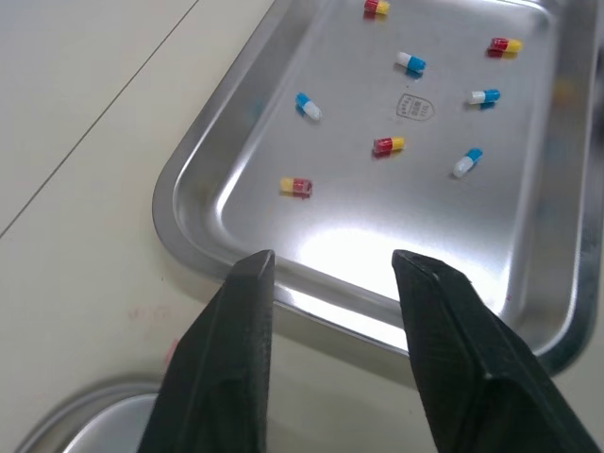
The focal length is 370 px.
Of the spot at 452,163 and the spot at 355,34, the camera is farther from the spot at 355,34.
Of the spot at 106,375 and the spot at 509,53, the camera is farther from the spot at 509,53.
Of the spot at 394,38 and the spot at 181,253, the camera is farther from the spot at 394,38.
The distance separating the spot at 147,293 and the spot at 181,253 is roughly 4 cm.
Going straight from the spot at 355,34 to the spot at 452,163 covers 13 cm.
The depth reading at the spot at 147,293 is 19 cm.
